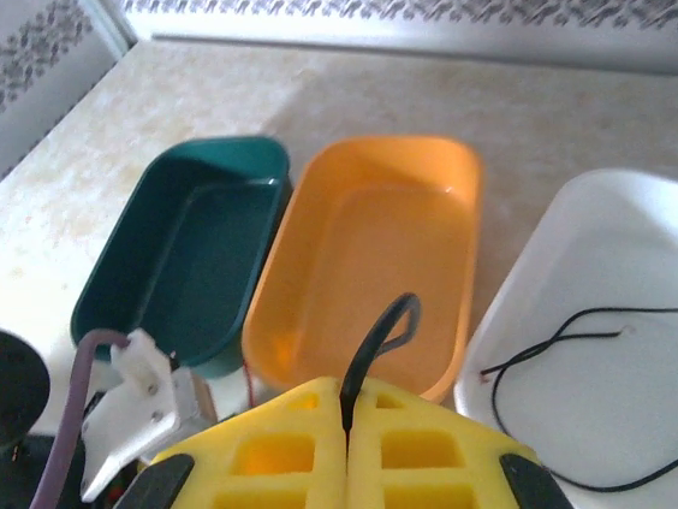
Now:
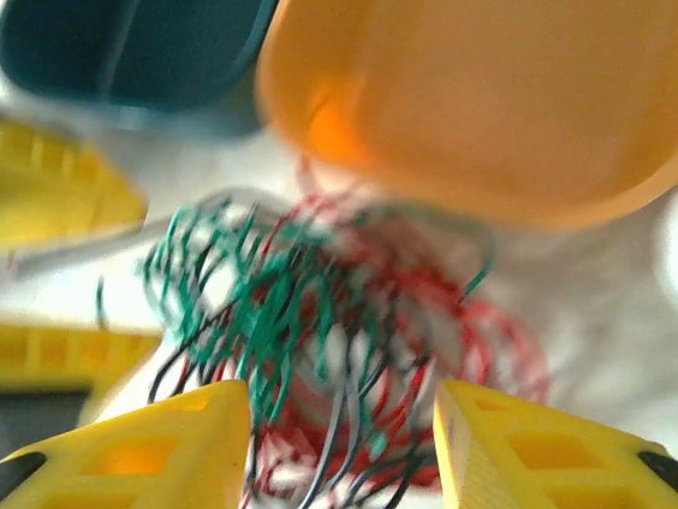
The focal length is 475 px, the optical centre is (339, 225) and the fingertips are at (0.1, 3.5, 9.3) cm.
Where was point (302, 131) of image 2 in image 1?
[267, 366]
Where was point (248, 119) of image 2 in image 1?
[231, 359]
